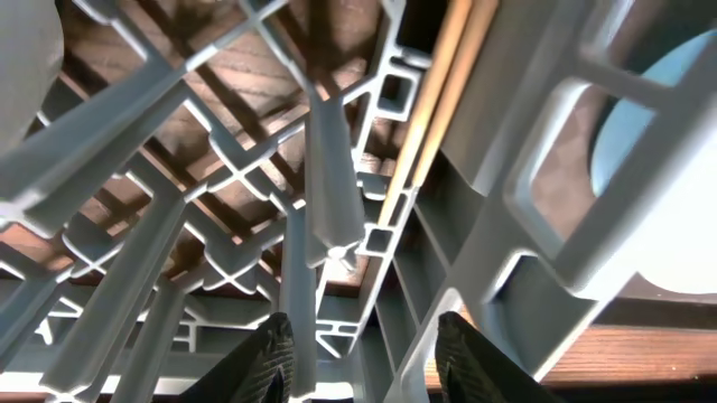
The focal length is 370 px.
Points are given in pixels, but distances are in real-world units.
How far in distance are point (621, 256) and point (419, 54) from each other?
8.9 cm

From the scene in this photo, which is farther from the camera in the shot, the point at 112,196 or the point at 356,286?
the point at 356,286

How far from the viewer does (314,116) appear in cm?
12.1

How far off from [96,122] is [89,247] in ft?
0.261

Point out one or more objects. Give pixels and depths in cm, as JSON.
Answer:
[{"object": "wall lattice", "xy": [449, 224], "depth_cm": 14.8}]

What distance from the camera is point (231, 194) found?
169mm

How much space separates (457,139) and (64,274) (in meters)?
0.189

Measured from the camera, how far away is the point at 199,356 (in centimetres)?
18.8

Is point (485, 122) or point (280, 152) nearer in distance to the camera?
point (485, 122)

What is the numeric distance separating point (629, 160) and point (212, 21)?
0.132 metres

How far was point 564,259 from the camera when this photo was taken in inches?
3.08

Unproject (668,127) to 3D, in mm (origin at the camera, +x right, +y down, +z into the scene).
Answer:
(52, -13, 60)

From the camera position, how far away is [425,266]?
0.568 feet

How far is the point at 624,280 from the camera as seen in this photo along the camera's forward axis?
74 millimetres

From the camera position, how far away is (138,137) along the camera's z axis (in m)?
0.110

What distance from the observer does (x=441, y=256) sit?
0.134m

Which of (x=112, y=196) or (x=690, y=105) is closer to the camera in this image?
(x=690, y=105)

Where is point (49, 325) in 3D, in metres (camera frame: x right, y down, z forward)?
(-0.153, 0.060, 0.177)
